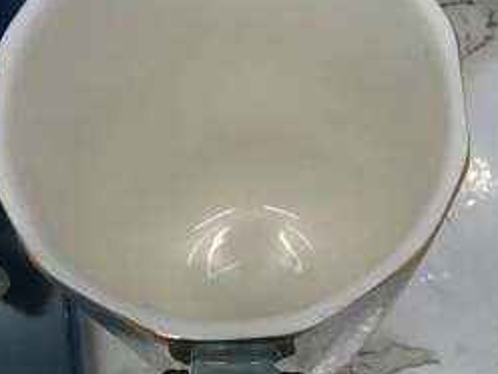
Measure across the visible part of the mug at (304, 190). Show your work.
Real span ~ 7.1 cm
Edge pixels: (86, 309), (462, 105)
Span in pixels = sqrt((462 - 86)**2 + (309 - 105)**2) = 428 px
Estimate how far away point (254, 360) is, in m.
0.132
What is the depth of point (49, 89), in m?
0.136
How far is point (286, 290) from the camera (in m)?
0.164
